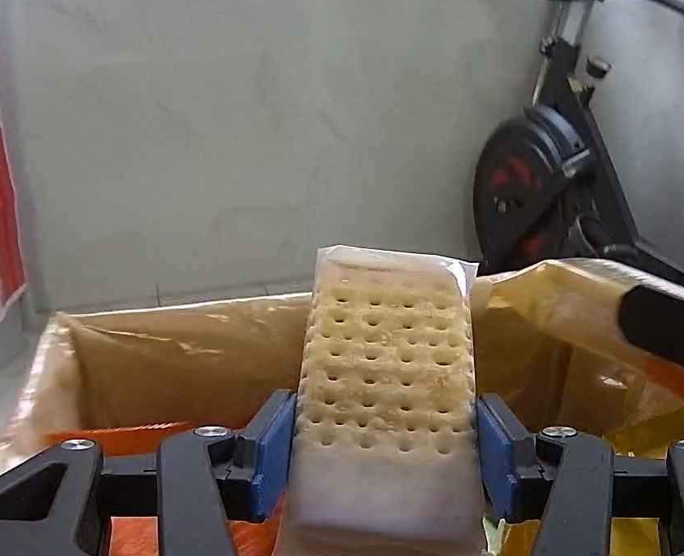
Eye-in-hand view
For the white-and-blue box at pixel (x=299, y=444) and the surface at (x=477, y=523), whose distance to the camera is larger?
not in frame
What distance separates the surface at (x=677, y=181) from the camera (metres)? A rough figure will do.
1.2
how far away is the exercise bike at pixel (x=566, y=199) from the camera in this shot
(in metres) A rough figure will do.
1.2
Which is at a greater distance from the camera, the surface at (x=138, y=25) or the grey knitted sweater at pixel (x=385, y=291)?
no grey knitted sweater visible
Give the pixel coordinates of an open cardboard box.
(x=167, y=338)
